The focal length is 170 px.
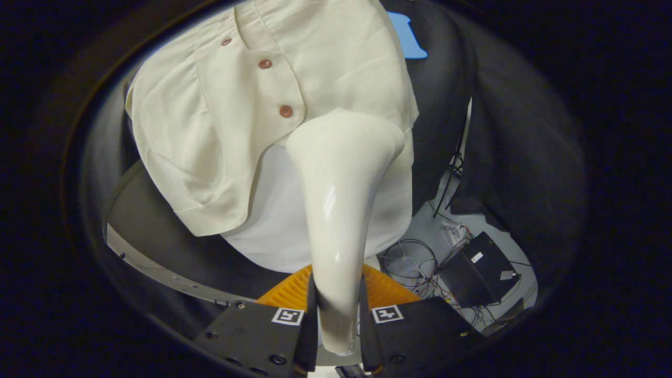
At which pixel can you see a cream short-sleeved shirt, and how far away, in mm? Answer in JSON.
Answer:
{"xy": [251, 121], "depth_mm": 143}

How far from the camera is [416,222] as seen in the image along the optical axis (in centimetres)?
110.9

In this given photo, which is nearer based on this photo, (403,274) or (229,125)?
(229,125)

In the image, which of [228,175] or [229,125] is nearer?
[229,125]

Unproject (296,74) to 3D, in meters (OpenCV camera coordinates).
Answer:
(-0.044, -0.141, 0.127)

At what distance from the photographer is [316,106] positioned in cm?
15.5

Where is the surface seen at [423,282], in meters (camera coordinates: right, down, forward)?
(0.495, 0.588, 0.805)

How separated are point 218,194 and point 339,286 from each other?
0.673 feet

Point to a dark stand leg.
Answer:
[452,179]

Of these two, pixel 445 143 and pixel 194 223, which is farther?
pixel 445 143

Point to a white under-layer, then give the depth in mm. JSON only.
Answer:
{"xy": [273, 226], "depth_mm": 256}

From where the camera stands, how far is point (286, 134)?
0.17m

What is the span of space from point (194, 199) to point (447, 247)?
1.22 metres

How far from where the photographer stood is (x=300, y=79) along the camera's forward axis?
0.13 metres

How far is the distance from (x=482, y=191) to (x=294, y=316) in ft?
4.07

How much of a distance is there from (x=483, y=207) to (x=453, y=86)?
992 millimetres

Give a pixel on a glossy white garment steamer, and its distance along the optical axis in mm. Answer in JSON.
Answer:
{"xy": [340, 199], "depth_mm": 103}

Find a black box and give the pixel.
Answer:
(480, 267)

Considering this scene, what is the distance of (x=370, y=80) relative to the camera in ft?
0.45

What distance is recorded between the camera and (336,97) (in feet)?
0.50

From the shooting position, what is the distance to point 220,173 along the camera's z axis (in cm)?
17.6

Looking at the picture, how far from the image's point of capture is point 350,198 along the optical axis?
10.4 centimetres
